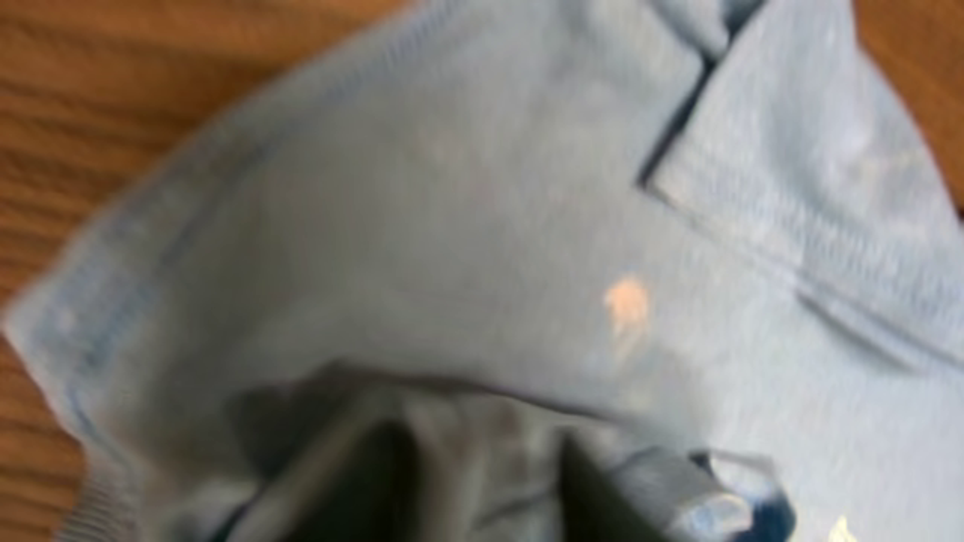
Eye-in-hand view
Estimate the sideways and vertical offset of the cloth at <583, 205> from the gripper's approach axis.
1.1in to the right, 1.2in up

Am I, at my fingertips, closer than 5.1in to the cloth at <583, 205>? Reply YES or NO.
YES

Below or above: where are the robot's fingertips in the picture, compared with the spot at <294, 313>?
below

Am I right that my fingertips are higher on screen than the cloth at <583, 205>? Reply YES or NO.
NO

